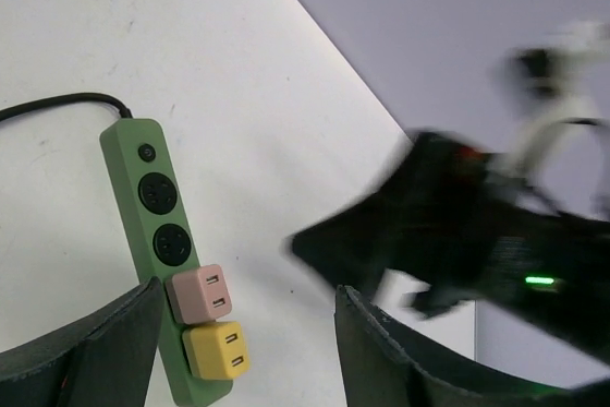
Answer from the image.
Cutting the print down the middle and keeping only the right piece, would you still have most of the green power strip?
no
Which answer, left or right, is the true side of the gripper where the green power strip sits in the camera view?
left
